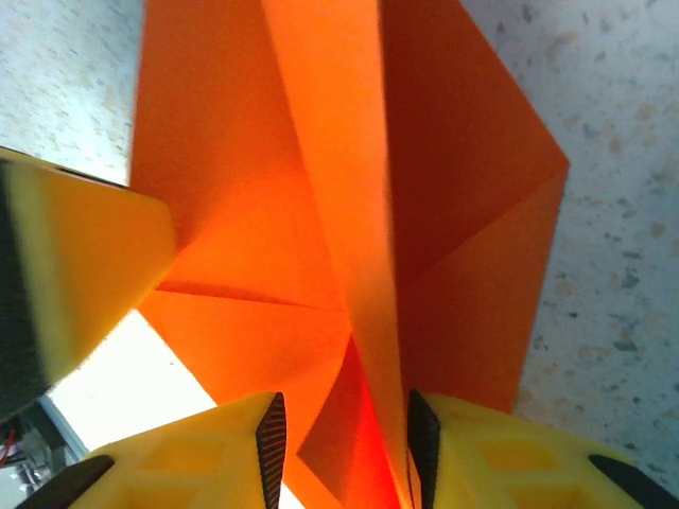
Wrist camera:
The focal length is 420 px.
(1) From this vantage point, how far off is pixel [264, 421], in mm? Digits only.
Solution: 74
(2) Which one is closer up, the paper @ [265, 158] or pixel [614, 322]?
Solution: pixel [614, 322]
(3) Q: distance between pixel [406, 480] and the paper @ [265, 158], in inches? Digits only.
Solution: 3.1
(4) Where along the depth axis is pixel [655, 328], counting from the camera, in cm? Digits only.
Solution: 6.9
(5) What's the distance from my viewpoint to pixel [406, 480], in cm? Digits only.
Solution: 8.9
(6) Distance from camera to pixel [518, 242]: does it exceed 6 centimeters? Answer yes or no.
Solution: yes
